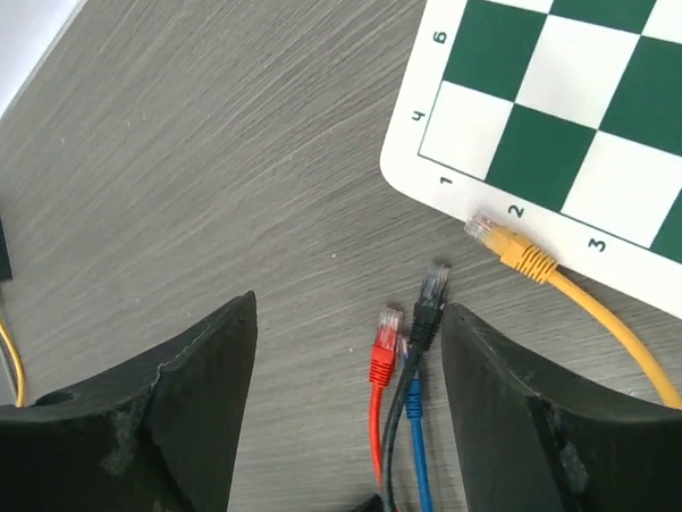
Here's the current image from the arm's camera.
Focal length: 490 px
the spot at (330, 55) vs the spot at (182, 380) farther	spot at (330, 55)
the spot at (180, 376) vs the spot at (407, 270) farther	spot at (407, 270)
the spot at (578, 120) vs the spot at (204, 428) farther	spot at (578, 120)
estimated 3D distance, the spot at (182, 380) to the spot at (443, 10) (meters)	0.208
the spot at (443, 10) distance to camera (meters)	0.227
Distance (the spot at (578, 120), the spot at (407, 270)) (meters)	0.109
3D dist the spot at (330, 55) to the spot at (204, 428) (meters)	0.220
